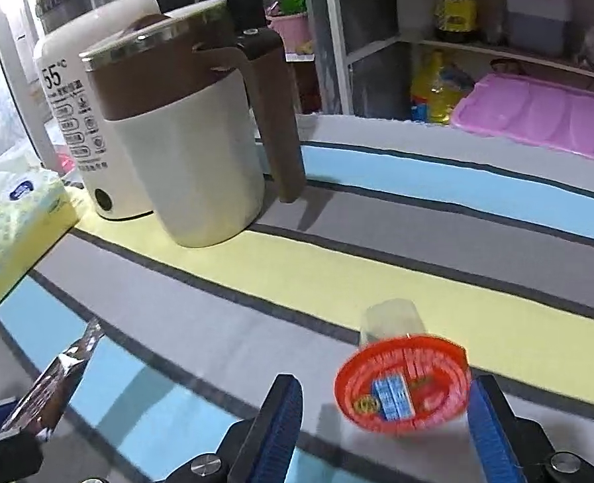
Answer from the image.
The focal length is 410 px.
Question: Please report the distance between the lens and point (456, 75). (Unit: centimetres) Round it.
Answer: 102 cm

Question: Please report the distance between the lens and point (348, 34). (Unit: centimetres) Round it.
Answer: 88 cm

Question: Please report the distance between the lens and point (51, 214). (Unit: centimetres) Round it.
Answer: 30 cm

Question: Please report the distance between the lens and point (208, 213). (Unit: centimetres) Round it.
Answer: 24 cm

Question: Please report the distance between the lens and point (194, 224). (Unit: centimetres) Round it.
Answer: 24 cm

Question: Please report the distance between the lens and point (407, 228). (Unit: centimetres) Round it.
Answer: 22 cm

